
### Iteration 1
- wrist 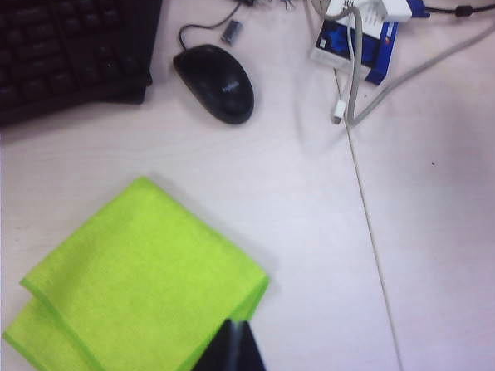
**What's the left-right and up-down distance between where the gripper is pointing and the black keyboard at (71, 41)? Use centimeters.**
19.3 left, then 1.3 up

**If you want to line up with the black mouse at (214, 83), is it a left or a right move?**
left


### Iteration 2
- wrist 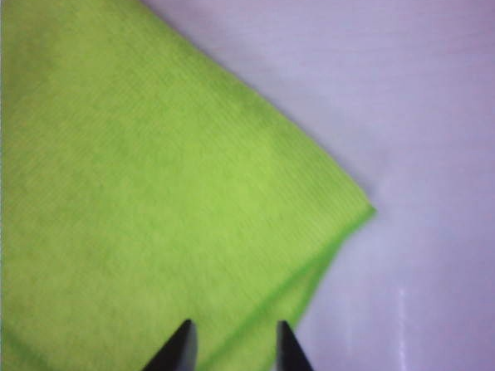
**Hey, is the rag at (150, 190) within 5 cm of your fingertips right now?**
No

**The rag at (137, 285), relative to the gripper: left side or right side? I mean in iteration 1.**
left

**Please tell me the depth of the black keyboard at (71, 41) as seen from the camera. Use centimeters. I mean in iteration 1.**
37.4

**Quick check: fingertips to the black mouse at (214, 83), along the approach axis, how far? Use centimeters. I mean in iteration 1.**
33.1

